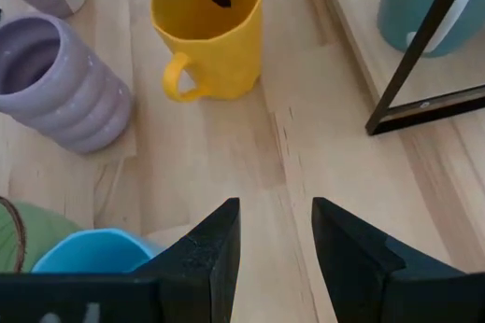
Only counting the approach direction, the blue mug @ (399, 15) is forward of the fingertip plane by 16.3 cm.
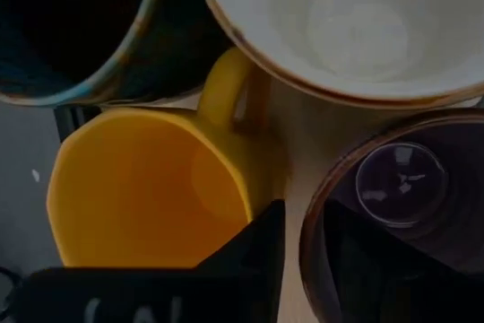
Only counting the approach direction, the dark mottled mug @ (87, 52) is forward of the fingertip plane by 3.6 cm.
